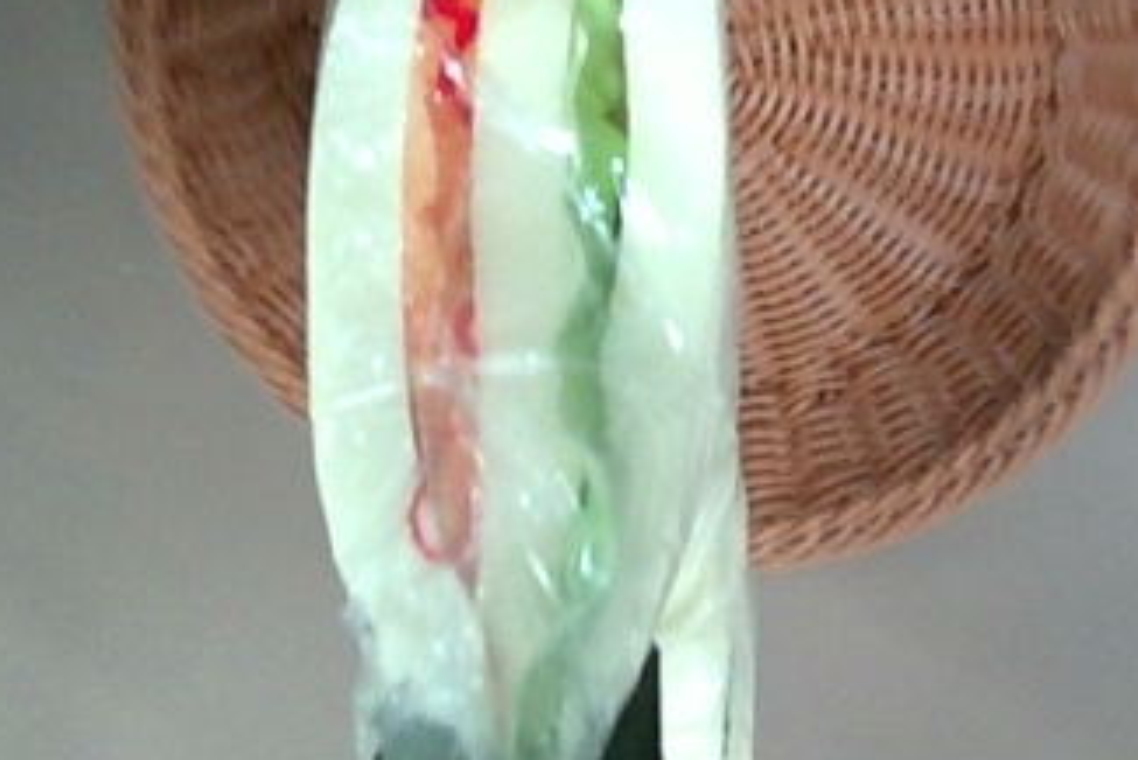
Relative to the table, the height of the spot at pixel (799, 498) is 47 mm.
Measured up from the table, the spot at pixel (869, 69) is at 16 mm.
